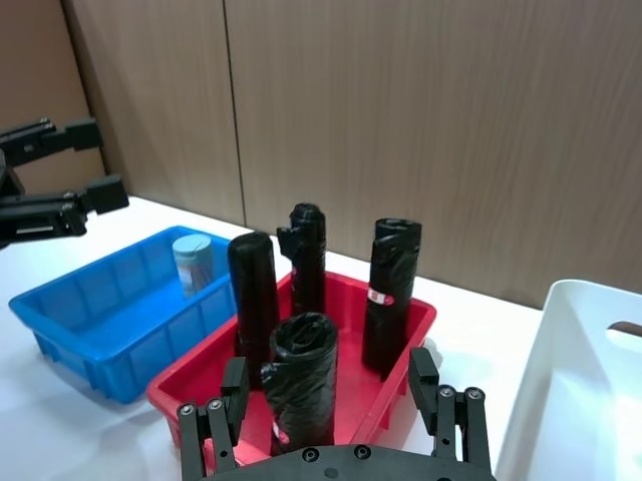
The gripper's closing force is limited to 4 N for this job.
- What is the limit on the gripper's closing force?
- The gripper's closing force is limited to 4 N.
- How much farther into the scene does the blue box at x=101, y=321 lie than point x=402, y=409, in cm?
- ~11.3cm
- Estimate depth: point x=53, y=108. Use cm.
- ~76.7cm
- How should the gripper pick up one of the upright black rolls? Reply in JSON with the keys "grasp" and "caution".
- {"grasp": "close the fingers around the sides of the roll and lift straight up", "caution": "grip gently so the thin plastic doesn't tear, and avoid knocking over the other rolls"}
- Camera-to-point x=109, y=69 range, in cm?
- ~75.5cm
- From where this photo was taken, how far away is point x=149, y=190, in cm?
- ~86.1cm
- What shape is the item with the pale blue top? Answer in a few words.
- A short, upright cylinder.
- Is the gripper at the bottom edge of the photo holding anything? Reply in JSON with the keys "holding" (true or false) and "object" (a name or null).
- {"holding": false, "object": null}
